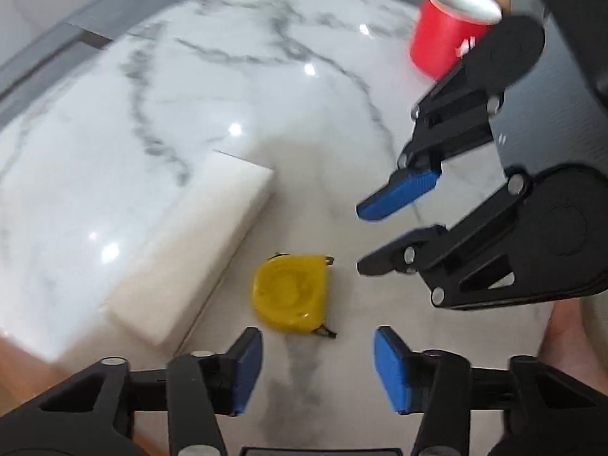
(1) Toward which side of the frame must the red cup be moved to get to the yellow tape measure? Select left or right.
[a] left
[b] right
Solution: a
(2) Is the yellow tape measure less broad than 2.1 cm?
[a] Yes
[b] No
Solution: b
(3) Quick one: in the image, is the red cup down or up from the yellow tape measure?
[a] up
[b] down
Solution: a
